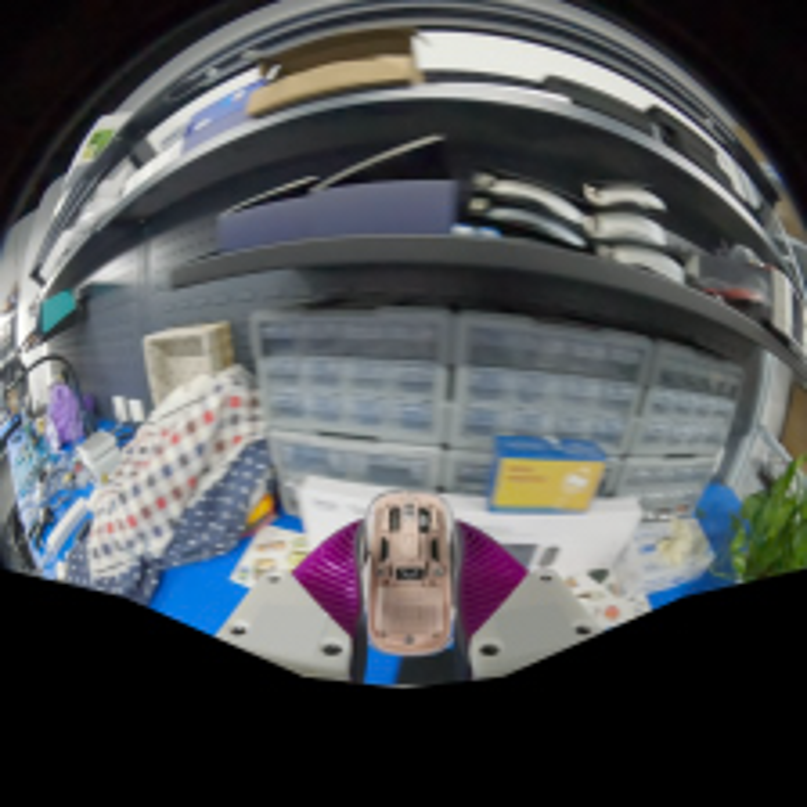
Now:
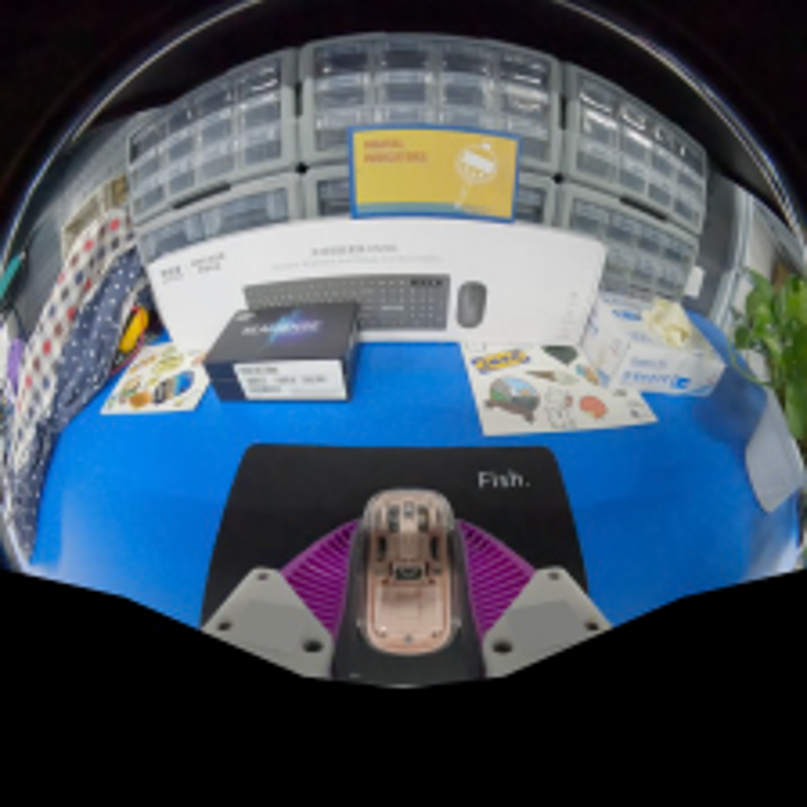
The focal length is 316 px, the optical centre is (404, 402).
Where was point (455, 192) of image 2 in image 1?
[557, 499]
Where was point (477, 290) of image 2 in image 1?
[554, 550]
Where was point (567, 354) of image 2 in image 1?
[602, 576]
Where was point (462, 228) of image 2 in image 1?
[555, 519]
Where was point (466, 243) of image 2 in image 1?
[555, 527]
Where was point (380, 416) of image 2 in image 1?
hidden
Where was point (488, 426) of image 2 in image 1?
hidden
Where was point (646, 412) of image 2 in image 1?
[646, 608]
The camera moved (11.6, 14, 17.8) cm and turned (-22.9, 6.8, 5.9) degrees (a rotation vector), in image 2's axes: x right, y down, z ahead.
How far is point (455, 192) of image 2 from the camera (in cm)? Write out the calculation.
Same point in image 1: (557, 499)
Lens distortion: too large to triangulate
Depth by eye ≈ 23.4 cm
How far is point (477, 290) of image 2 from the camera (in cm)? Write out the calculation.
Same point in image 1: (554, 550)
Lens distortion: too large to triangulate
Depth by eye ≈ 30.6 cm
